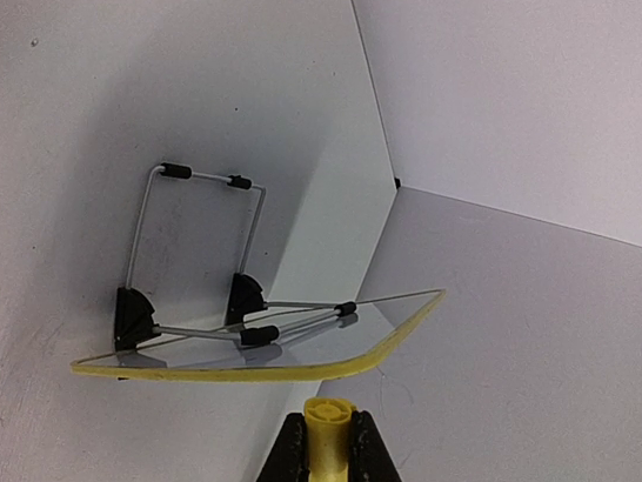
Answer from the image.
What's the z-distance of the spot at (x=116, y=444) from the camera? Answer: Around 31.0 centimeters.
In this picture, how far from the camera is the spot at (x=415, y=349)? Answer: Around 81.7 centimeters.
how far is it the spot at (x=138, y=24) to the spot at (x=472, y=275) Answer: Around 81.3 centimeters.
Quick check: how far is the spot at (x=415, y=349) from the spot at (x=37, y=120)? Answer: Around 78.8 centimeters.
